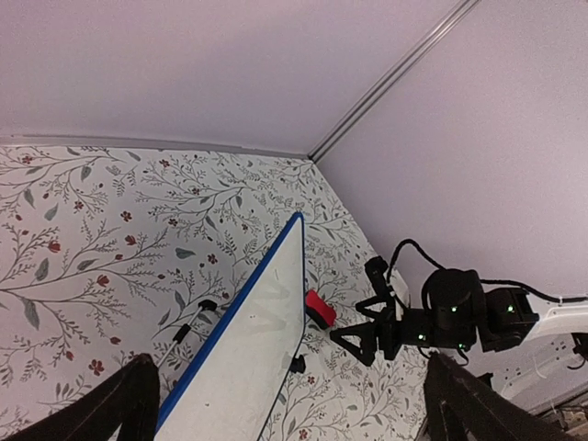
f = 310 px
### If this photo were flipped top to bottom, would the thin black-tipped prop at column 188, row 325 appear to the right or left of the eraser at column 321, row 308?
Left

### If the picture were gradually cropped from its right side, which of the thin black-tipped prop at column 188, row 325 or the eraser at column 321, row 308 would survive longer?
The thin black-tipped prop

